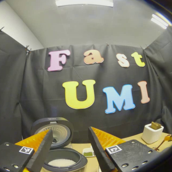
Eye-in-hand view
the surface at (56, 127) distance to camera:
0.408 meters
measured depth of the surface at (118, 99):
0.919 meters
dist the surface at (50, 86) to the surface at (42, 63):
0.442 meters
depth at the surface at (50, 86):
0.942 meters
real distance the surface at (109, 62) to the surface at (131, 69):
0.331 meters
the surface at (42, 63) distance from viewpoint:
1.051 meters
distance from camera to the surface at (131, 69):
1.059 meters
